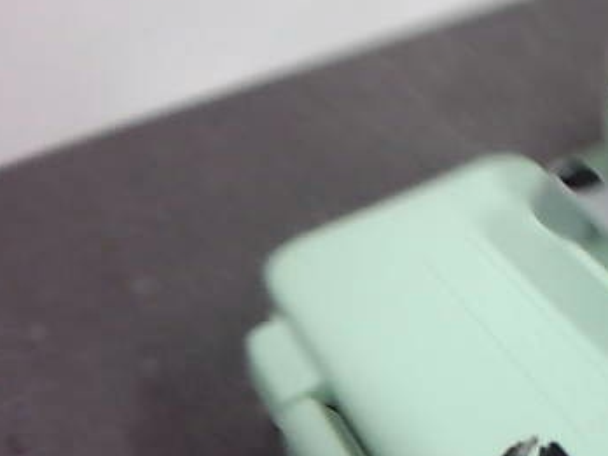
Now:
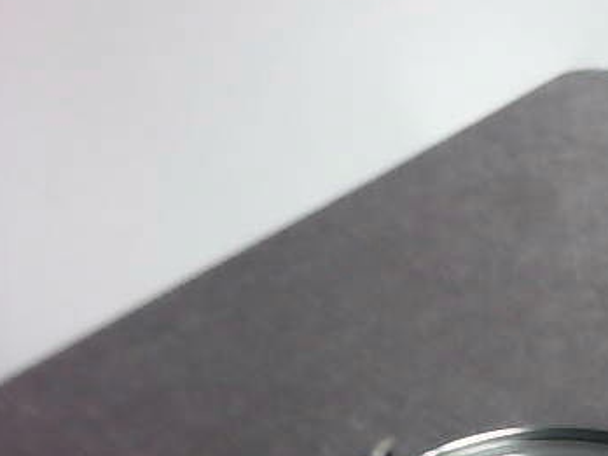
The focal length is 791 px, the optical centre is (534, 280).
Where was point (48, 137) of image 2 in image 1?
out of view
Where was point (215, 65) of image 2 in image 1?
out of view
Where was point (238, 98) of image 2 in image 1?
out of view
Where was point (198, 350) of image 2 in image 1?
[537, 20]
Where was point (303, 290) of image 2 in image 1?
out of view
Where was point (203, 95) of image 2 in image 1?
out of view
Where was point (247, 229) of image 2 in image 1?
out of view
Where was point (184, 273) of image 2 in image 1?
out of view
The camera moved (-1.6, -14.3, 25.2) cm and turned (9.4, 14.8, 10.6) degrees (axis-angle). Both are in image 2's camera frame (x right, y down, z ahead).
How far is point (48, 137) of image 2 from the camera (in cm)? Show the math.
In image 1: out of view, so can't triangulate
Depth ≈ 44.9 cm
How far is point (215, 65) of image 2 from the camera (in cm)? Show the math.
In image 1: out of view, so can't triangulate
Depth ≈ 51.9 cm
